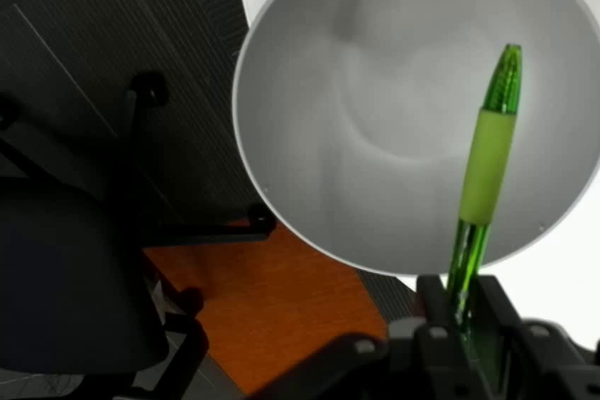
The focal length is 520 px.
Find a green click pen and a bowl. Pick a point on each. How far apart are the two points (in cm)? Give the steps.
Green click pen: pixel (491, 145), depth ≈ 14.8 cm
Bowl: pixel (361, 75), depth ≈ 29.1 cm
Gap in the image plane ≈ 7.8 cm
Depth gap = 29.1 - 14.8 = 14.3 cm
Total distance = √(gap in the image plane² + depth gap²) = √(7.8² + 14.3²) = 16.3 cm
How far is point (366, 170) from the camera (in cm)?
31.7
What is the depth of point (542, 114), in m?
0.277
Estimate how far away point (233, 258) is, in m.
1.326
